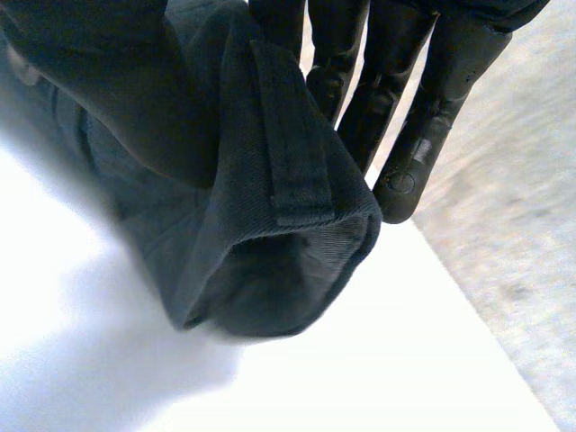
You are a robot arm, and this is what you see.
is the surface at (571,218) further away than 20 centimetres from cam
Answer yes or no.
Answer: yes
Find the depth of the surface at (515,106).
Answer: 54.0 centimetres
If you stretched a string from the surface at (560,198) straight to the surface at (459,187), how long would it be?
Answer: 13.3 centimetres
